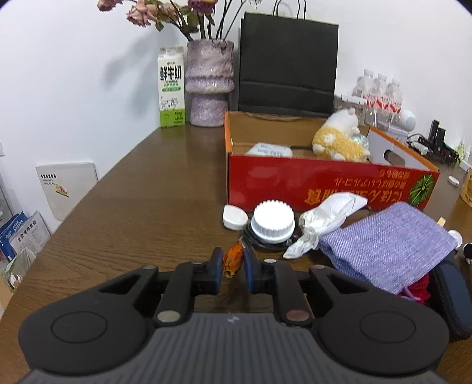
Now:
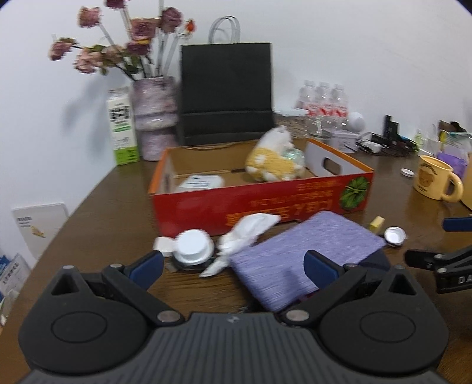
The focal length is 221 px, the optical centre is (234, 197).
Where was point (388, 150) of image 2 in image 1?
[434, 155]
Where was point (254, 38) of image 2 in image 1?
[318, 18]
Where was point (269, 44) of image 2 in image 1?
[337, 26]
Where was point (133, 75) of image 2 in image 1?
[190, 34]
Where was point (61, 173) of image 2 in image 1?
[95, 131]
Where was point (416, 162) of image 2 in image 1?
[457, 173]
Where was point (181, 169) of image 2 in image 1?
[238, 137]
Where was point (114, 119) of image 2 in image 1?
[163, 77]
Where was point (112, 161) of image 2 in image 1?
[155, 122]
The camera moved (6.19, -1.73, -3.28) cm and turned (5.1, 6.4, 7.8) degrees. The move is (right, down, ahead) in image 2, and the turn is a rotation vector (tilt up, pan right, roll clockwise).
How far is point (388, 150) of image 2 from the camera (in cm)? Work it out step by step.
Match in image 1: (434, 155)
Lens distortion: too large to triangulate
Estimated depth ≈ 67.9 cm
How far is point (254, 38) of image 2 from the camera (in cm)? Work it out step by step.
Match in image 1: (318, 18)
Lens distortion: too large to triangulate
Estimated depth ≈ 57.4 cm
